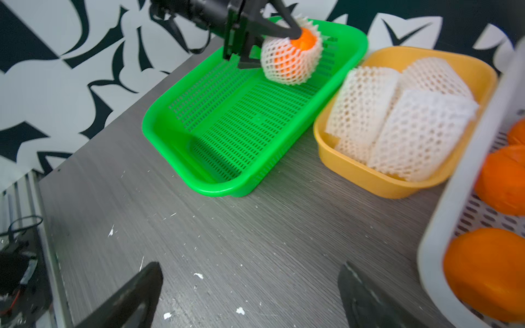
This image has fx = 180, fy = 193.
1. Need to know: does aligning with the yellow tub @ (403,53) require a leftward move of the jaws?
no
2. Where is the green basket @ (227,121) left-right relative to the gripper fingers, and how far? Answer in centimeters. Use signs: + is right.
-6.3
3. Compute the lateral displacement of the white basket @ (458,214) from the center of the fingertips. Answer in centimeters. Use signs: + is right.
+16.0
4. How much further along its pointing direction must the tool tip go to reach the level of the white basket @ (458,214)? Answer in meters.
0.052
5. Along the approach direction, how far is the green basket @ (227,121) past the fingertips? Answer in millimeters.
354
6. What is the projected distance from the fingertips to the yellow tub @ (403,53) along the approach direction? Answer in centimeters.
30.4
